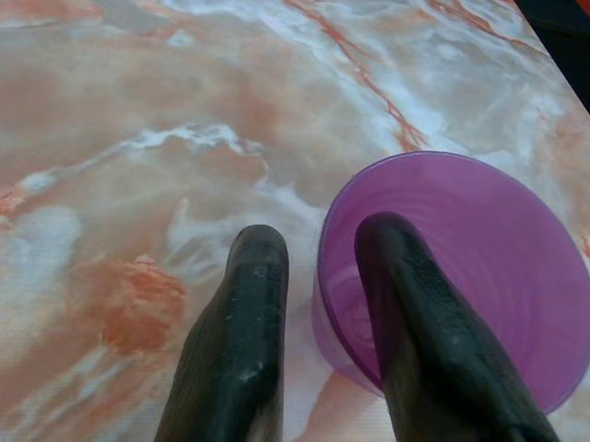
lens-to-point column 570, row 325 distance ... 101 mm
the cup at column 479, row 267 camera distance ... 131 mm
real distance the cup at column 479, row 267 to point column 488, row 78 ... 260 mm
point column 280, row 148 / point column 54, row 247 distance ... 127 mm
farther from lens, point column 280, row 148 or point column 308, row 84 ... Point column 308, row 84
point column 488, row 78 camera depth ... 324 mm
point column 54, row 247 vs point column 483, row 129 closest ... Point column 54, row 247
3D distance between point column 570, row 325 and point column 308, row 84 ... 215 mm
